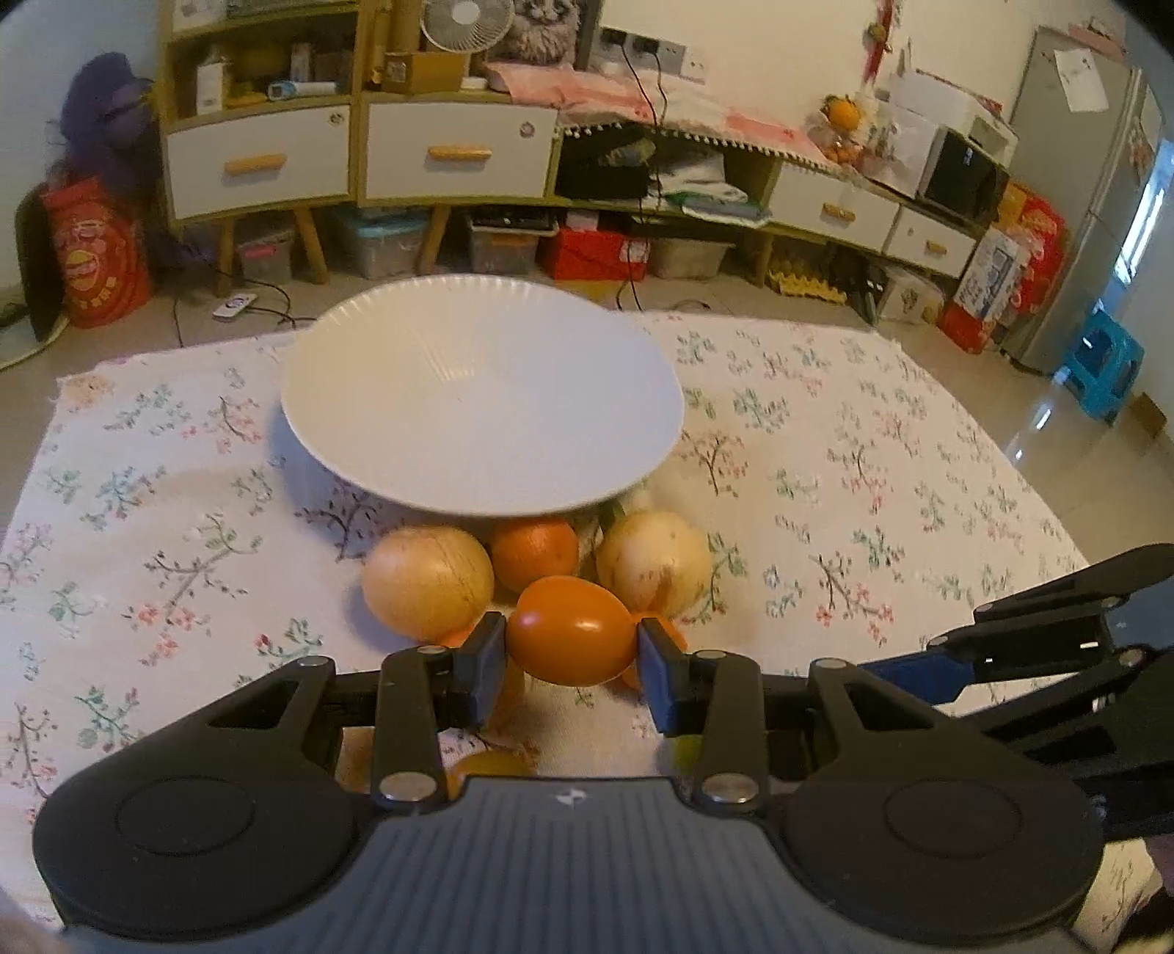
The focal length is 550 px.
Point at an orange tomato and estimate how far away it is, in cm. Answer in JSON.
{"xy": [571, 641], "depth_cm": 14.2}
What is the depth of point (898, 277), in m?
1.34
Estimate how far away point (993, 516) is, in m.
0.33
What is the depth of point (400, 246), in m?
1.01
